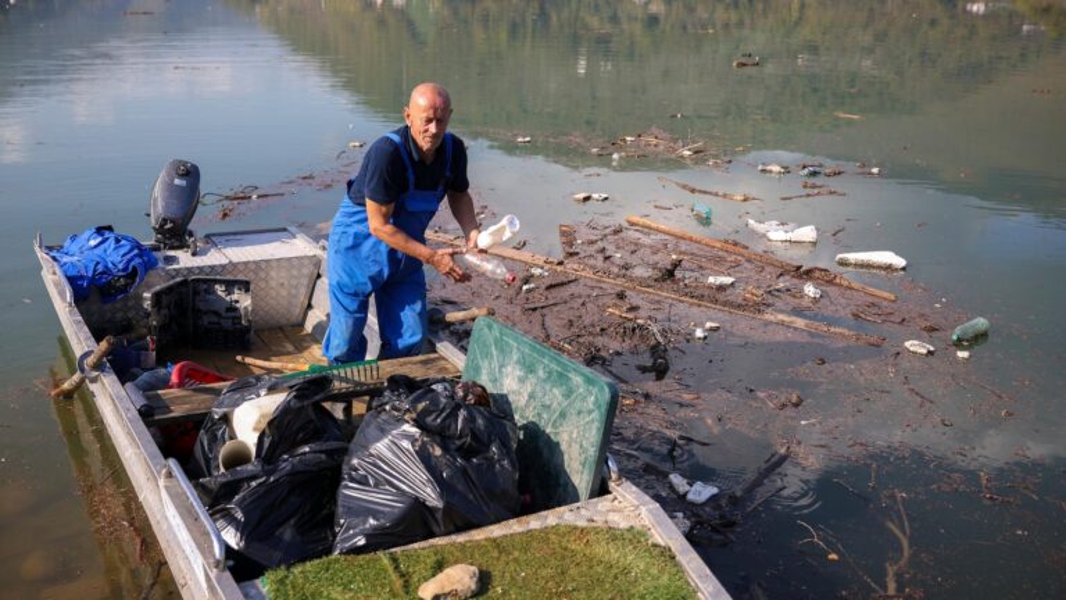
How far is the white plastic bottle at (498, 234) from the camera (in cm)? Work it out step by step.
Endpoints: (477, 247), (519, 220)
Actual span ≈ 24.9 cm
Span in pixels = √((519 - 477)² + (247 - 220)²) = 50 px
Focal length ≈ 910 px
Distance from the camera = focal length · actual span / span in pixels = 910 · 24.9 / 50 = 453.2 cm
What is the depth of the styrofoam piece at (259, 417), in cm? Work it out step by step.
Endpoints: (286, 391), (251, 450)
Actual span ≈ 28.9 cm
Span in pixels = √((286 - 251)² + (450 - 391)²) = 69 px
Distance from the camera = focal length · actual span / span in pixels = 910 · 28.9 / 69 = 381.1 cm
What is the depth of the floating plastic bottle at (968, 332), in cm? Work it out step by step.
Endpoints: (951, 340), (990, 322)
Actual span ≈ 33.8 cm
Span in pixels = √((990 - 951)² + (340 - 322)²) = 43 px
Distance from the camera = focal length · actual span / span in pixels = 910 · 33.8 / 43 = 715.3 cm
